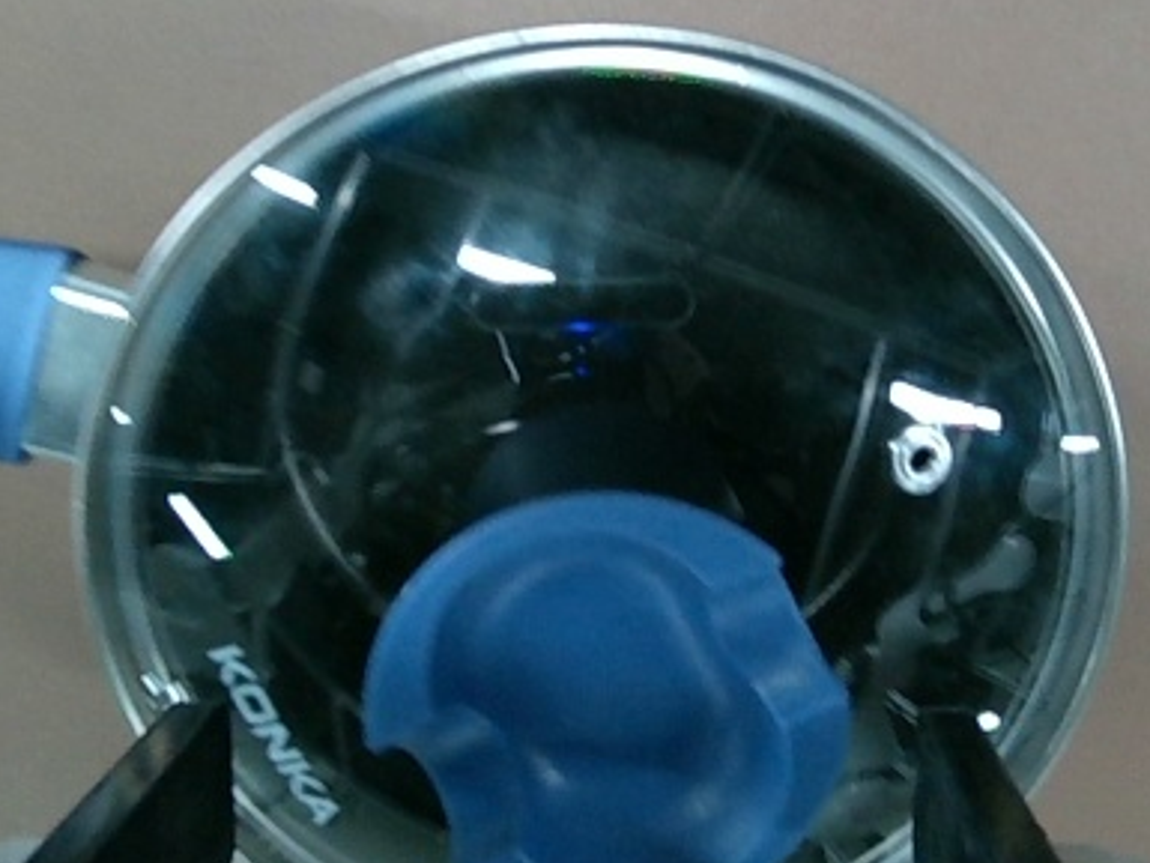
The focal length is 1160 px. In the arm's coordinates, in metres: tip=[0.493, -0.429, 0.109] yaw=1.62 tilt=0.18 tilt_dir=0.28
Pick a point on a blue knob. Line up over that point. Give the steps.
Blue knob: at (604, 700)
Spot straight below the gripper: (578, 731)
Error right in the picture ≈ 0.005 m
Error up in the picture ≈ 0.015 m
Picture right, in the arm's axes = (cos(yaw), sin(yaw)) = (cos(1.62), sin(1.62)) = (-0.049, 0.999)
Picture up, in the arm's axes = (-sin(yaw), cos(yaw)) = (-0.999, -0.049)
Move = error right × picture right + error up × picture up = 0.005 × (-0.049, 0.999) + 0.015 × (-0.999, -0.049) = (-0.015, 0.004) m
Goal = tip + move = (0.493, -0.429) + (-0.015, 0.004) = (0.478, -0.425) m
Length of the move = √((-0.015)² + 0.004²) = 0.016 m
Lined up before moving (within 0.02 m)? 0.016 < 0.02, so yes
